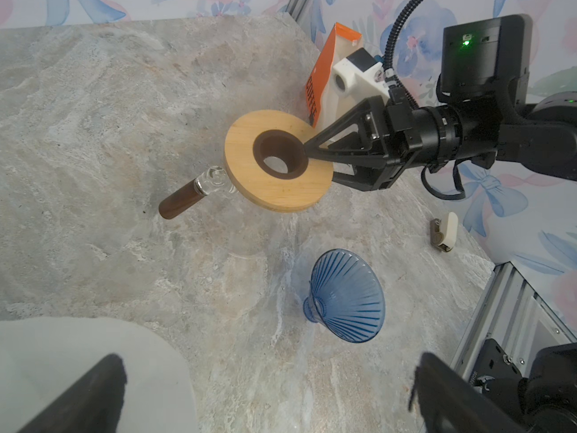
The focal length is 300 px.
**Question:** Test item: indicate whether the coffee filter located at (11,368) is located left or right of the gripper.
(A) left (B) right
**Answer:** A

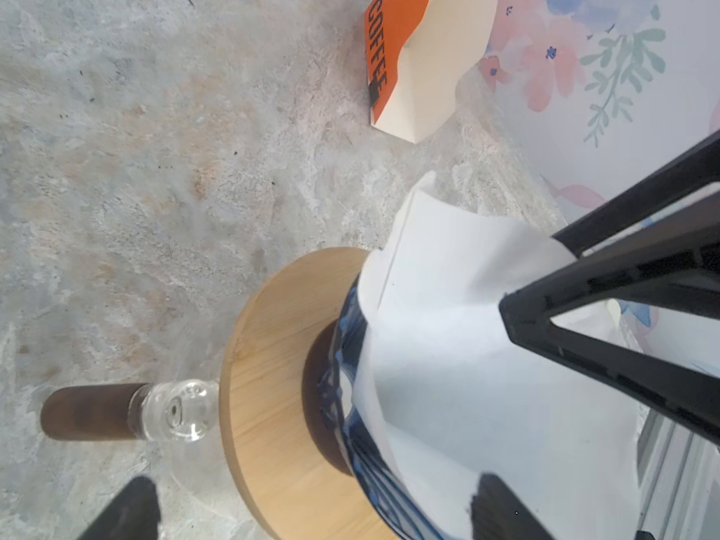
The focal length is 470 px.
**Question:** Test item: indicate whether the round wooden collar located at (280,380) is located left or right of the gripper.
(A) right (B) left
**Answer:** B

